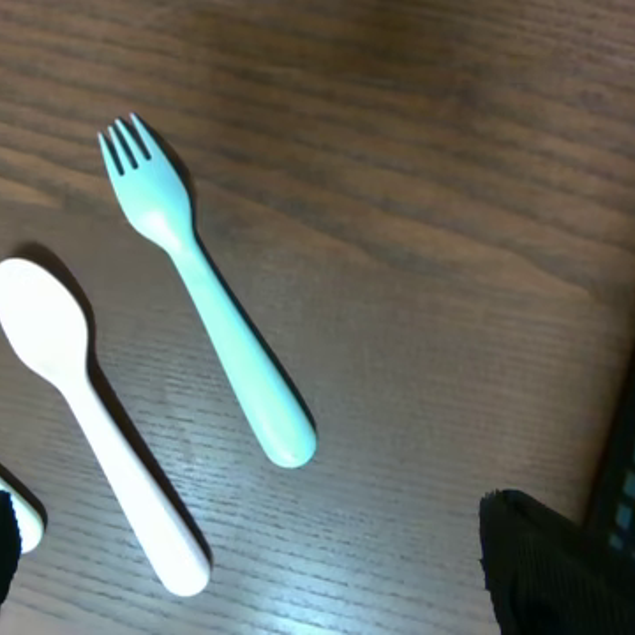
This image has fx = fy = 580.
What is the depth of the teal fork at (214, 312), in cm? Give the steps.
True size ~ 15.8 cm
Edges: (115, 124), (296, 466)
Size in the image = sqrt((296 - 115)**2 + (466 - 124)**2) = 387 px
Depth = focal length * true size / size in the image = 580 * 15.8 / 387 = 23.7 cm
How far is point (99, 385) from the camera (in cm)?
24.5
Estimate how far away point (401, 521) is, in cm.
24.3
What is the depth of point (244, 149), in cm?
23.4
